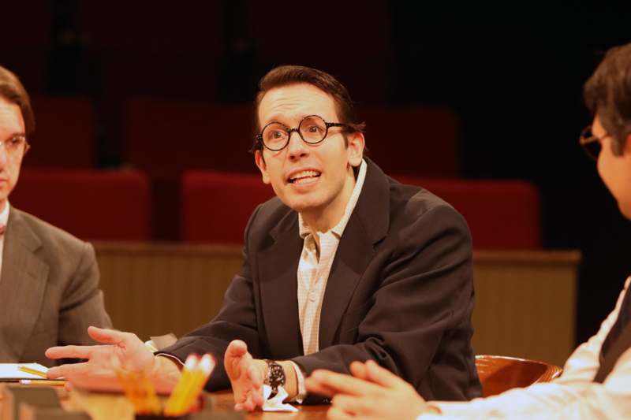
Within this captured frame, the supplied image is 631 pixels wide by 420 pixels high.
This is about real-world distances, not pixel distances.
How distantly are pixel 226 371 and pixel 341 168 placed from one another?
3.40 ft

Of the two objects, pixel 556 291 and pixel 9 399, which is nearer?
pixel 9 399

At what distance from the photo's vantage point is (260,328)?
5258mm

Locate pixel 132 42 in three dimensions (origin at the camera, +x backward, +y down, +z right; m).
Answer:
(-11.63, -0.91, -0.99)

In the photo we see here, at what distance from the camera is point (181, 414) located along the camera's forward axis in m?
3.18

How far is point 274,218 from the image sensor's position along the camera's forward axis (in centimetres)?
557

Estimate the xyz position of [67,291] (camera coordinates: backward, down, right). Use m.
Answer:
(-6.01, 0.23, -0.69)

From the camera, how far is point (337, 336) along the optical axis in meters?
4.93

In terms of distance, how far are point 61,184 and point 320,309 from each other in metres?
3.96

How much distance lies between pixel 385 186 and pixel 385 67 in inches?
270

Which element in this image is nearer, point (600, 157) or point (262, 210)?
point (600, 157)

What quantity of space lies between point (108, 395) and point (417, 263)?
1607 mm

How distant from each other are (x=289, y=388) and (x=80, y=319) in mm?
1803

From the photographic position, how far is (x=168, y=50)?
38.3ft

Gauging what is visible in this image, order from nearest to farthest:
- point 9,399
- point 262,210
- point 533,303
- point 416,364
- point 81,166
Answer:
point 9,399, point 416,364, point 262,210, point 533,303, point 81,166

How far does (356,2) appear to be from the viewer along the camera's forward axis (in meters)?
12.2

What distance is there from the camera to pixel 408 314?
4.63 meters

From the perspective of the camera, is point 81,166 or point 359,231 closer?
point 359,231

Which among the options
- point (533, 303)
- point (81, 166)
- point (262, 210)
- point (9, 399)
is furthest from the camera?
point (81, 166)

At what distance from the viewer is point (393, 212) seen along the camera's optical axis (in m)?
5.13

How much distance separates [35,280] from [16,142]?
1.26 feet

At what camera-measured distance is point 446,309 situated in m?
4.73

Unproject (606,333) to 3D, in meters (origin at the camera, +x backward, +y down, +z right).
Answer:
(-4.07, 0.23, 0.55)
